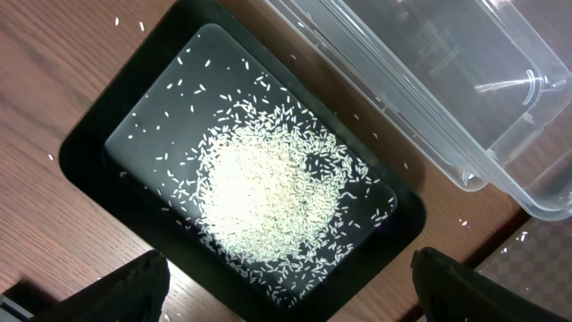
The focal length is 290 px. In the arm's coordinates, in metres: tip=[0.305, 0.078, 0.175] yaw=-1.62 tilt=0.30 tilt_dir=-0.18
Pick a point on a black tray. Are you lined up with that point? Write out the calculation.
Black tray: pixel (90, 169)
Where the gripper would land: (278, 167)
Error right in the picture ~ -0.169 m
Error up in the picture ~ -0.001 m
Picture right, in the arm's axes = (cos(yaw), sin(yaw)) = (cos(-1.62), sin(-1.62)) = (-0.049, -0.999)
Picture up, in the arm's axes = (-sin(yaw), cos(yaw)) = (0.999, -0.049)
Move = error right * picture right + error up * picture up = -0.169 * (-0.049, -0.999) + (-0.001) * (0.999, -0.049) = (0.007, 0.169) m
Goal = tip + move = (0.305, 0.078) + (0.007, 0.169) = (0.312, 0.247) m
Length of the move = sqrt(0.007**2 + 0.169**2) = 0.169 m
Lined up (within 0.02 m)? 0.169 >= 0.02, so no
